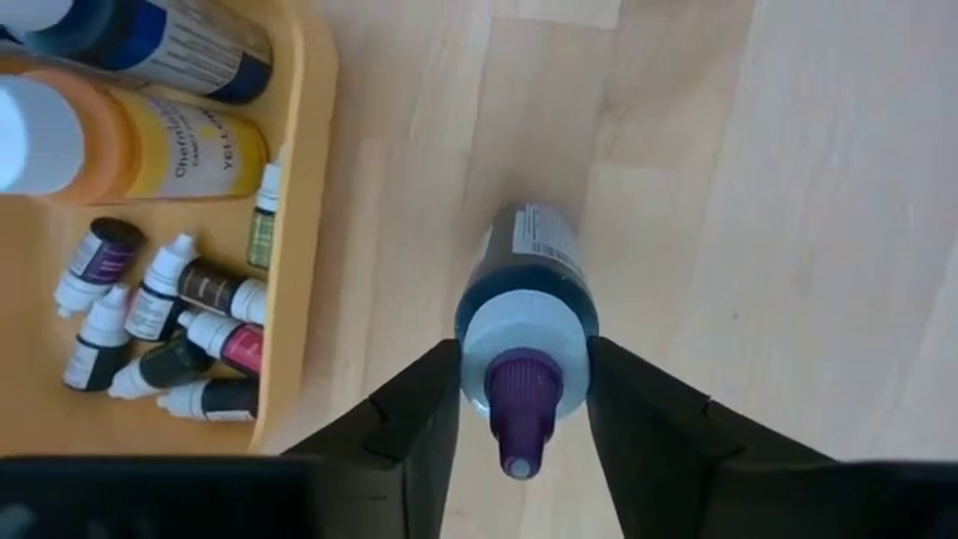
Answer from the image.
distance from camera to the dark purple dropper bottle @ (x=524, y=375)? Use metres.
0.090 metres
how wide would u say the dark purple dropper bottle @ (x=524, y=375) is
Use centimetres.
1.2 centimetres
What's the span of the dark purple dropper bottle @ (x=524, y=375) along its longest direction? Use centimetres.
2.3 centimetres
